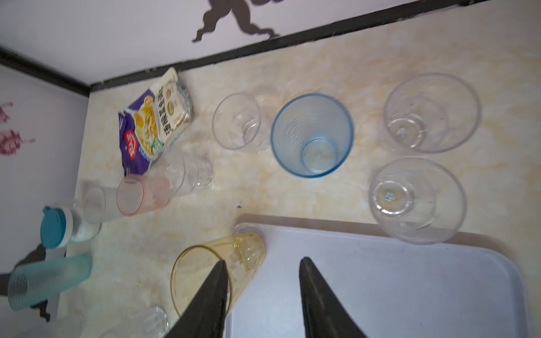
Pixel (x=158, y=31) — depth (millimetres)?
It's 410 mm away.
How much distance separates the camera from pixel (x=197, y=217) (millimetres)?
I'd estimate 392 mm.
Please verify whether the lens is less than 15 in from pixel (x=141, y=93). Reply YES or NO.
NO.
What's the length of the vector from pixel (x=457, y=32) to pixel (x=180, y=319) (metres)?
It comes to 0.438 m.
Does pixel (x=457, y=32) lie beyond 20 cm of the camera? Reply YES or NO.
YES.
